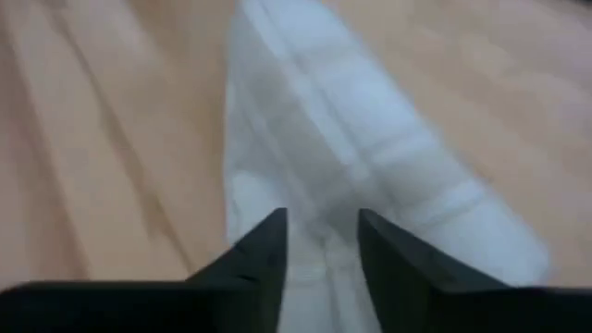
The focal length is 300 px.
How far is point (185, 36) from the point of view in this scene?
28.3cm

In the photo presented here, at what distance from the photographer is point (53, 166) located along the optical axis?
0.644 ft

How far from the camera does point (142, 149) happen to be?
0.675 feet

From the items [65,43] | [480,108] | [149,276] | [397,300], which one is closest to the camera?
[397,300]

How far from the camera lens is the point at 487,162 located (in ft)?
0.666

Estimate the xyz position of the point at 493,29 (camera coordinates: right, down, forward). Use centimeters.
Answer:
(19.6, -13.9, 29.7)

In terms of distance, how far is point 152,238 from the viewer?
17.0cm

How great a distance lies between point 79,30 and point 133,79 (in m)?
0.102

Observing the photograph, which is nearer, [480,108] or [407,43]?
[480,108]

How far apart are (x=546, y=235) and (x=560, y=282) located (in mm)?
27

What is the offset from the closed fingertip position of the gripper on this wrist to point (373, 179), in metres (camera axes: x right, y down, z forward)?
(0.018, -0.014, 0.003)

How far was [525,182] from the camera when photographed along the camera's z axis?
19.4 cm

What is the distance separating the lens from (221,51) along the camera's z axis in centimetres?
26.9

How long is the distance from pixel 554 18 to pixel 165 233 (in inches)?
16.44

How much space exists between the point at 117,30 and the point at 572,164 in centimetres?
39.1

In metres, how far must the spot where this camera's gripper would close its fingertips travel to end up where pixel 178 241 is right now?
0.100

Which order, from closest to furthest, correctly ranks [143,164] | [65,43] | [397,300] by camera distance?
[397,300] → [143,164] → [65,43]

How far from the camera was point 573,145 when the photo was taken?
212 millimetres

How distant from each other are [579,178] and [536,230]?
5.8 centimetres

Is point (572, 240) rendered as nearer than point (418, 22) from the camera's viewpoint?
Yes

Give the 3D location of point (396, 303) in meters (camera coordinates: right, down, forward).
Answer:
(0.025, 0.033, 0.074)

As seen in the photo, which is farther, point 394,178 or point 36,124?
point 36,124

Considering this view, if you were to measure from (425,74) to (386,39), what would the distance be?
57 millimetres

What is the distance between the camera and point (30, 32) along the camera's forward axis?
0.924 ft

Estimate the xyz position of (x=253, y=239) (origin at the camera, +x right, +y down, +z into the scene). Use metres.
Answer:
(-0.011, 0.018, 0.079)

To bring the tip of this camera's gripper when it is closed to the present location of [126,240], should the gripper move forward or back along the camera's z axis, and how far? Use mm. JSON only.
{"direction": "forward", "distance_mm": 60}

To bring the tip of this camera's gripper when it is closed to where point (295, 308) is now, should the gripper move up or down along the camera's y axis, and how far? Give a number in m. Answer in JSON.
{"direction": "down", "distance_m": 0.047}
